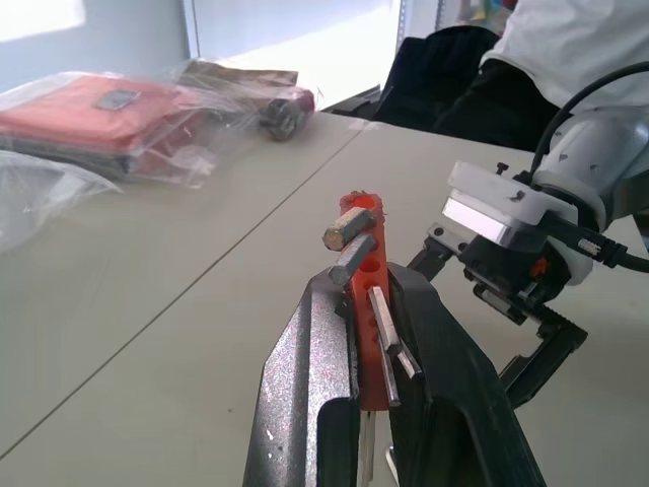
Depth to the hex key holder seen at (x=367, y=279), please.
81 millimeters
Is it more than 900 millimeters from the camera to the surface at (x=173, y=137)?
Nope
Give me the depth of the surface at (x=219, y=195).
462 millimeters
